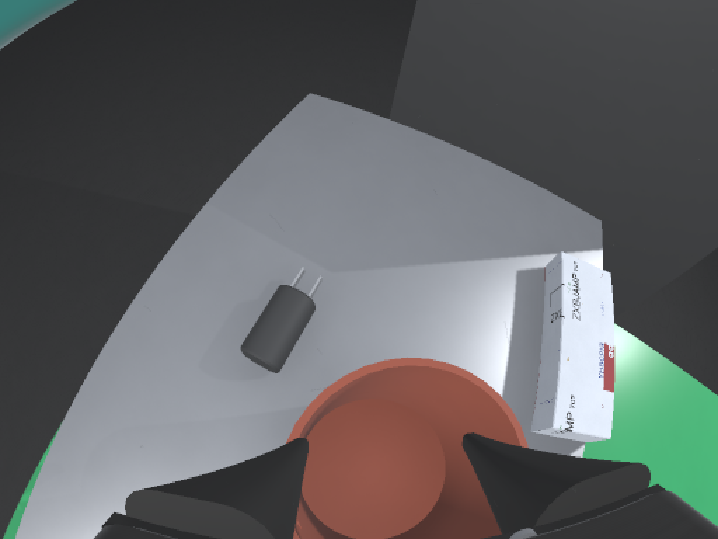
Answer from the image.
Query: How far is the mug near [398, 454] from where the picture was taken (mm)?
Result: Roughly 184 mm.
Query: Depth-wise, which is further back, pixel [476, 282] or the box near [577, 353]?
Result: Pixel [476, 282] is further away.
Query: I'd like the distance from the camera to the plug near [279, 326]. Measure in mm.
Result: 191 mm, roughly.
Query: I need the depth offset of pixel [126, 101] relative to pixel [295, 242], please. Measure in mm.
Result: Looks like 1044 mm.
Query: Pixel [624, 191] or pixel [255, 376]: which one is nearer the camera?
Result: Pixel [255, 376] is closest.
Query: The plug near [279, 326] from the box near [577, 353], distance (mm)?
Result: Around 194 mm.
